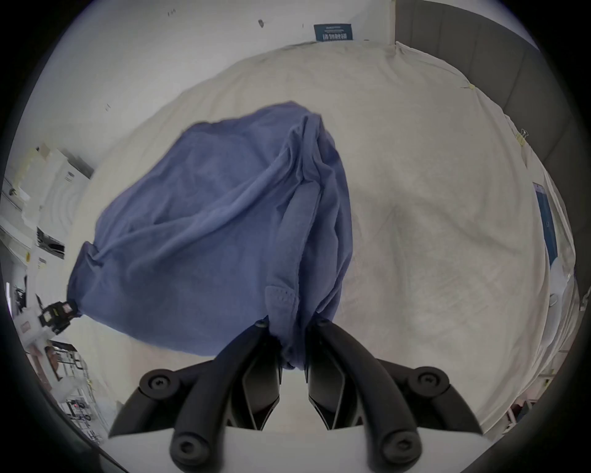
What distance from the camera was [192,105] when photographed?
336 mm

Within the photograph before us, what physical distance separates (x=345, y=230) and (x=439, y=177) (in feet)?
0.41

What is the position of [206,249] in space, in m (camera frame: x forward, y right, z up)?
(0.174, -0.097, -0.014)

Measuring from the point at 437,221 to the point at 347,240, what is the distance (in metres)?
0.09

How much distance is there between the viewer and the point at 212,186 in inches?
7.69

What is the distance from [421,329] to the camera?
10.6 cm

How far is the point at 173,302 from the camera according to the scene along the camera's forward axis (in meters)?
0.17

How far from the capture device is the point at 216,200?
0.607 ft

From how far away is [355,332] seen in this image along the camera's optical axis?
119 millimetres

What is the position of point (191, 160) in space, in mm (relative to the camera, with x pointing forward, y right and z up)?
(220, -159, 117)

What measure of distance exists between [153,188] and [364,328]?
349mm

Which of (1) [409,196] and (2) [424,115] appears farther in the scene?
(2) [424,115]

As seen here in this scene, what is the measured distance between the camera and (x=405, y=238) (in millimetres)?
132

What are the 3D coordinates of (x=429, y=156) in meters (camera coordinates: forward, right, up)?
(0.149, 0.153, 0.092)

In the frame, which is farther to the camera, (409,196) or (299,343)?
(409,196)

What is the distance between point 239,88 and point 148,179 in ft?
0.93

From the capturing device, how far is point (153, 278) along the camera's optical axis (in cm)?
17.5

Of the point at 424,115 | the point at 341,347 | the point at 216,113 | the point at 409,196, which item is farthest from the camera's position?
the point at 216,113

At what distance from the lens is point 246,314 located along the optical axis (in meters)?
0.15

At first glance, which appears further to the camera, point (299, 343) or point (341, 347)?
point (299, 343)

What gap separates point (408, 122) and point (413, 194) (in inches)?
4.80

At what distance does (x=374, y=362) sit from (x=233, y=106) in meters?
0.40

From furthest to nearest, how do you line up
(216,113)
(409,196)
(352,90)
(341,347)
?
(216,113), (352,90), (409,196), (341,347)
